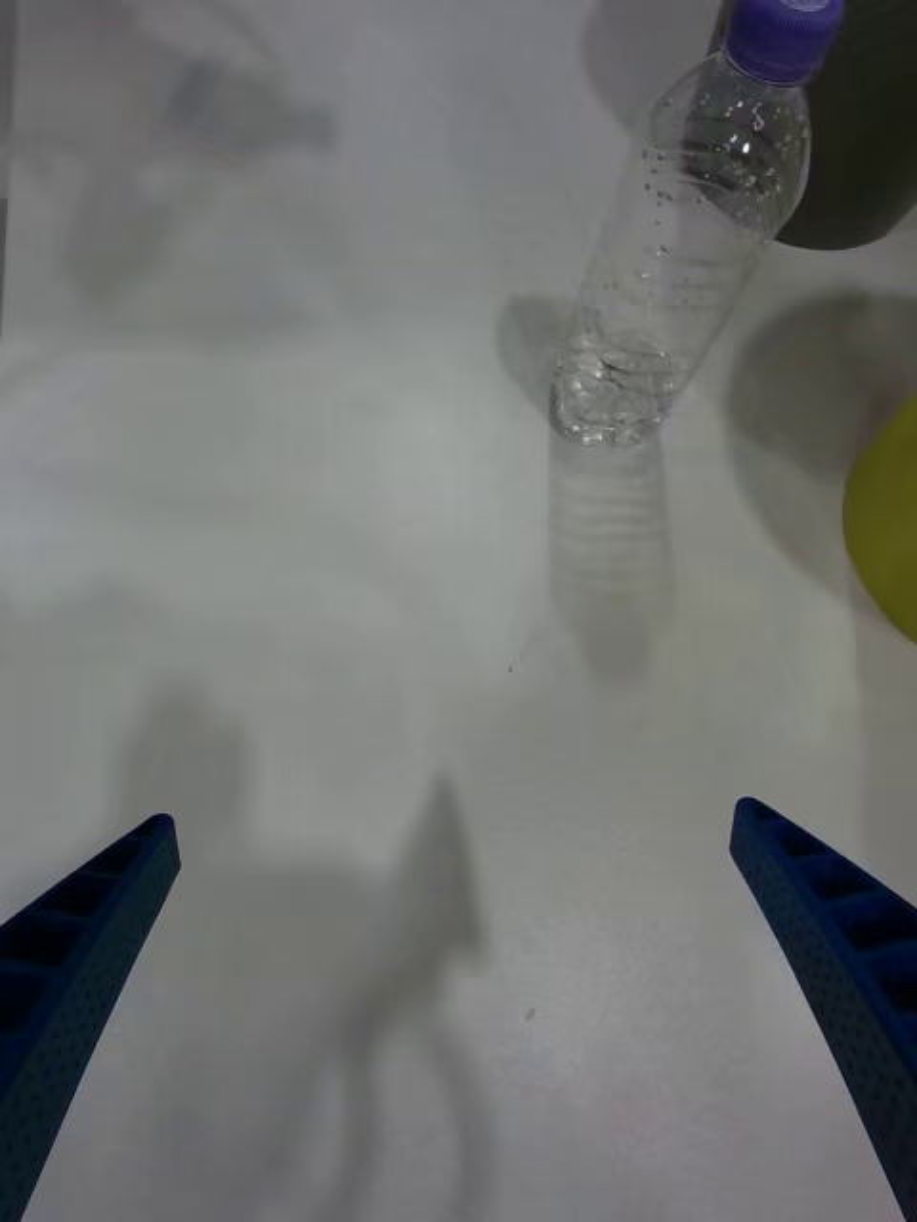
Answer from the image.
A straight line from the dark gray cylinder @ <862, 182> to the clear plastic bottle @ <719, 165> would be 0.240 m long.
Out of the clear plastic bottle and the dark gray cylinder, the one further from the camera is the dark gray cylinder.
